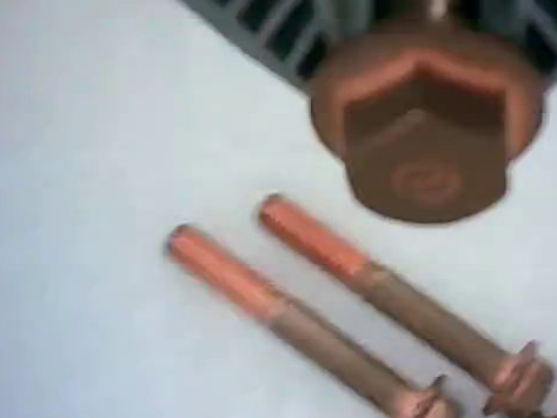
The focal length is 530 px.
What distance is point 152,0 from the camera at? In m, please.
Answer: About 0.257 metres.
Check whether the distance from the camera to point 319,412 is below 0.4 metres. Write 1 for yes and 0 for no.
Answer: 1
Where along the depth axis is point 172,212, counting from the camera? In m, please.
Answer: About 0.265 metres.
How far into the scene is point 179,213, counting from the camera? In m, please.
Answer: About 0.265 metres.
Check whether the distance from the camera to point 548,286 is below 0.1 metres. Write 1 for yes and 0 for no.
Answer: 0
